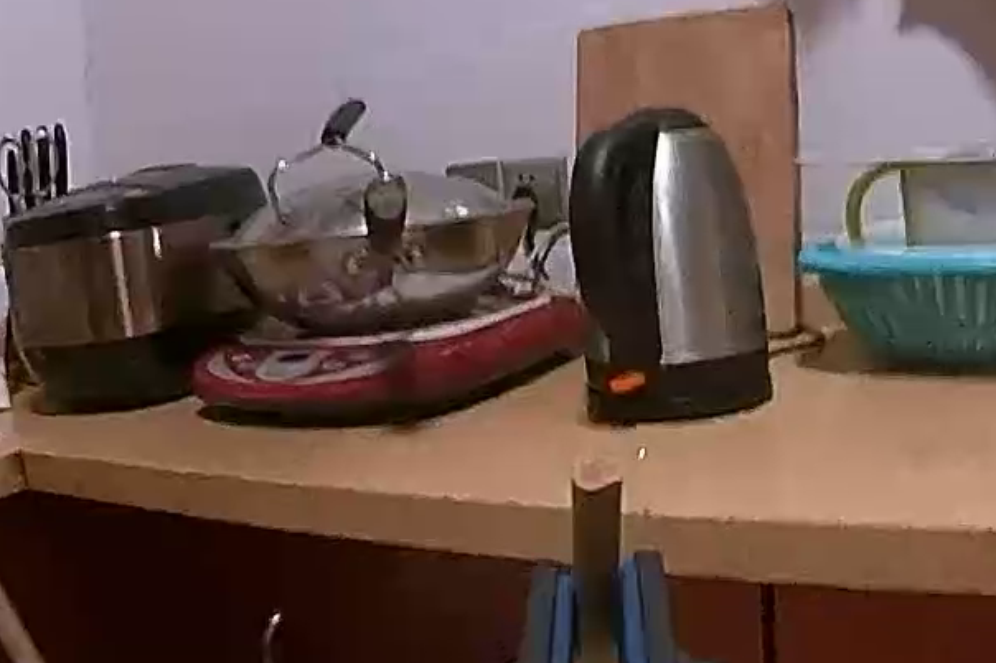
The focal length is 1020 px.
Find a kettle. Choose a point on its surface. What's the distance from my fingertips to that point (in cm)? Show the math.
Where the fingertips would meet: pixel (599, 623), depth ≈ 12.9 cm
Kettle: pixel (662, 235), depth ≈ 73.4 cm
Ahead = object depth - fingertip depth = 73.4 - 12.9 = 60.5 cm
Right of the fingertips ≈ 5.0 cm
Down from the fingertips ≈ -11.6 cm
Distance = sqrt(ahead^2 + right^2 + down^2) = sqrt(60.5^2 + 5.0^2 + (-11.6)^2) = 61.8 cm
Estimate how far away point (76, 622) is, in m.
0.90
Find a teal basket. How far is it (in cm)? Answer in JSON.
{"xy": [955, 309], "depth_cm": 77.6}
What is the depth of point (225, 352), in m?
0.94
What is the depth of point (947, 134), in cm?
101.2
